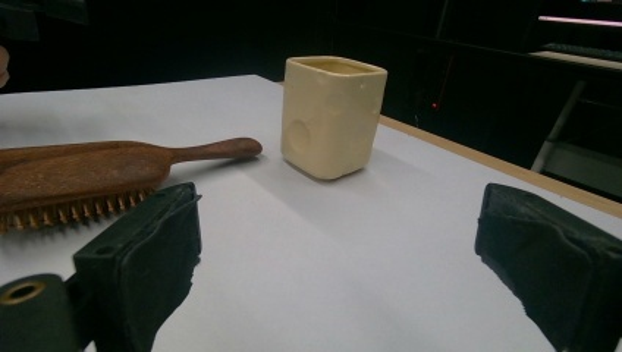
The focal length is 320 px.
With the gripper opened to 20 cm, will the cup at x=330, y=115 fit between the fingers? Write 1 for yes and 0 for no. Answer: 1
Distance from the brush at x=87, y=175 to the cup at x=330, y=115? Answer: The Euclidean distance from the cup at x=330, y=115 to the brush at x=87, y=175 measures 19.6 cm.
So which is further, the brush at x=87, y=175 or the cup at x=330, y=115? Answer: Out of the brush at x=87, y=175 and the cup at x=330, y=115, the one further from the camera is the cup.
